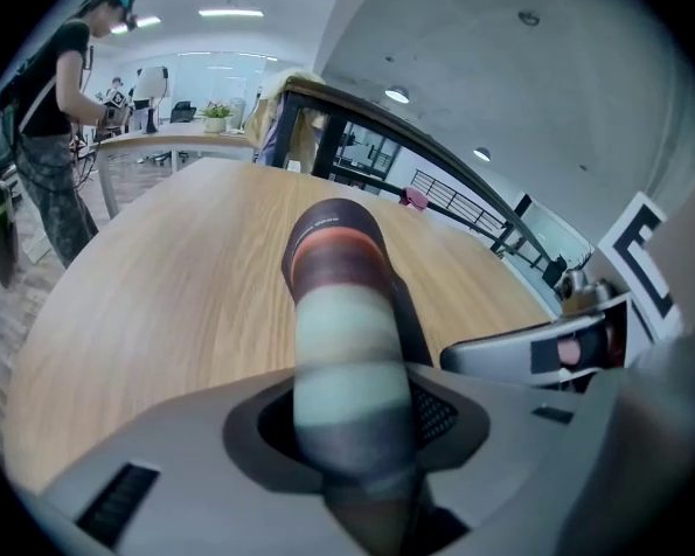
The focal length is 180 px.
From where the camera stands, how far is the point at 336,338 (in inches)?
3.24

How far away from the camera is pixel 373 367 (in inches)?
3.03

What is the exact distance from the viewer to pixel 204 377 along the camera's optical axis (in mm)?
79

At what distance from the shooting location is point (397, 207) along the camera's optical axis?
519mm

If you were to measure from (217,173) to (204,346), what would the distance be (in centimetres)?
35.5

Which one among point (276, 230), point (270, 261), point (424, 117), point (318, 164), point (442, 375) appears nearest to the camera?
point (442, 375)

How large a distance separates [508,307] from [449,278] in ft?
0.661

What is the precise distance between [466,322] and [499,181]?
627.7cm

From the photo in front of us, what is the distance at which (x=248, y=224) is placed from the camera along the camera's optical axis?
193 mm

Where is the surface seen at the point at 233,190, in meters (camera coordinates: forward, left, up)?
(0.242, 0.189, 0.143)

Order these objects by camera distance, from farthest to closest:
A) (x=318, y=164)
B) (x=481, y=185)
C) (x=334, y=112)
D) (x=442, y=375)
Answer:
(x=481, y=185), (x=318, y=164), (x=334, y=112), (x=442, y=375)

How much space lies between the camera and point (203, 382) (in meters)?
0.076

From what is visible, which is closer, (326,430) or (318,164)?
(326,430)

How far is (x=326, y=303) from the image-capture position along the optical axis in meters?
0.093

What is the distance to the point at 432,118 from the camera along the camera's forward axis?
4.102 m

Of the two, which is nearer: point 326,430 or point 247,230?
point 326,430

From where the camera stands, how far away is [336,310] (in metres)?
0.090

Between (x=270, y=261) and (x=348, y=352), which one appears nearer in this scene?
(x=348, y=352)

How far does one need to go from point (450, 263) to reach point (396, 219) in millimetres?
172

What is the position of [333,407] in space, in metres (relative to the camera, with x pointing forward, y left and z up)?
(0.067, 0.006, -0.057)

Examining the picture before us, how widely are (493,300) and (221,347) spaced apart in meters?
0.441

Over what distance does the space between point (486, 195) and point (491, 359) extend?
3.374 ft

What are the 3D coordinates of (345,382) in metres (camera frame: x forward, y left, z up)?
(0.072, 0.001, -0.047)
